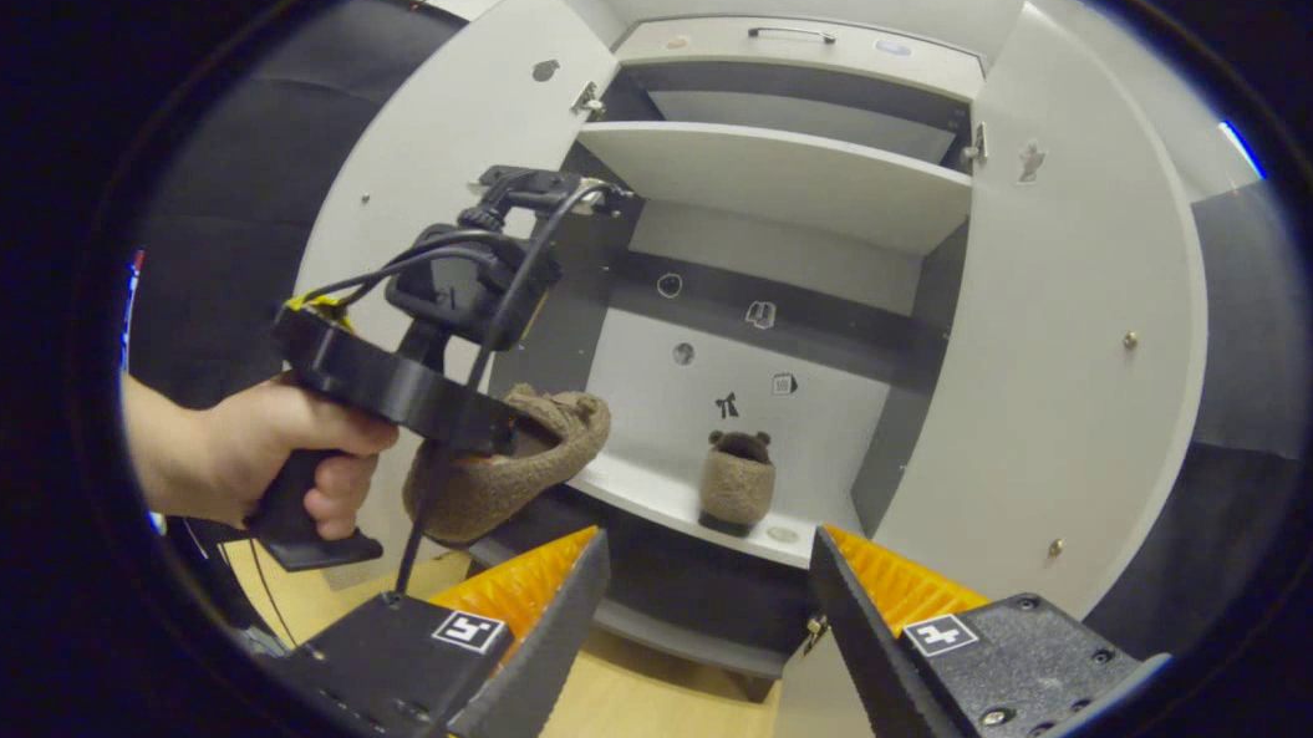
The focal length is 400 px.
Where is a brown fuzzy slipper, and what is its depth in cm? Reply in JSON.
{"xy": [738, 467], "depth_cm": 35.9}
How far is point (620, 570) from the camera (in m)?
0.505
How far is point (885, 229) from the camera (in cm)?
47.8
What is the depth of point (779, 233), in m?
0.600
